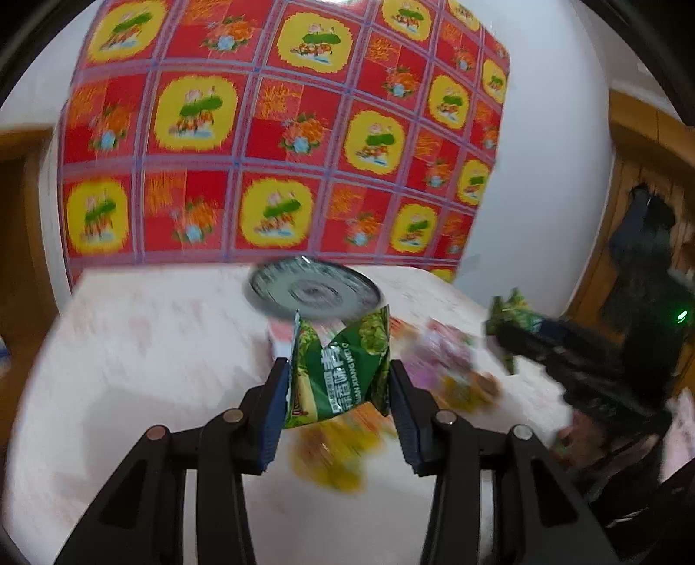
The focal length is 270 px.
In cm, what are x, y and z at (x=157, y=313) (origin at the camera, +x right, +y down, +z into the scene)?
(-19.5, 1.9, 24.4)

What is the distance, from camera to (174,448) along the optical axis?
63 millimetres

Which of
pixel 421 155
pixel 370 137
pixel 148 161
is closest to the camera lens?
pixel 148 161

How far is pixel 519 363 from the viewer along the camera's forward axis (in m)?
0.29

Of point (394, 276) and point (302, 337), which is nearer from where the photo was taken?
point (302, 337)

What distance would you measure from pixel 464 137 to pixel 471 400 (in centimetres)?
52.6

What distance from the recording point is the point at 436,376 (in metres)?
0.24

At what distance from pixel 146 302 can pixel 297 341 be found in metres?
0.24

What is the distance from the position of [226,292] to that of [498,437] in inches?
12.46

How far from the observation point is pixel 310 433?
6.83 inches

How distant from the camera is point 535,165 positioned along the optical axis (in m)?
0.62

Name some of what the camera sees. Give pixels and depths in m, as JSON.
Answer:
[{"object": "green snack packet", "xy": [341, 378], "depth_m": 0.119}, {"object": "dark patterned plate", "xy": [313, 291], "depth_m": 0.355}, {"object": "table", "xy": [130, 370], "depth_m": 0.171}]

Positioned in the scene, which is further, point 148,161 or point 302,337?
point 148,161

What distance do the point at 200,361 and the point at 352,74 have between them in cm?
44.2

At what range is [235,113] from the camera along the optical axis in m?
0.28

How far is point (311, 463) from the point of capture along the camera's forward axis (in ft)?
0.50

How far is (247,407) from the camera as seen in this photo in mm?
84

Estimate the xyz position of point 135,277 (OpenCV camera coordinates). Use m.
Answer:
(-0.275, -0.026, 0.289)
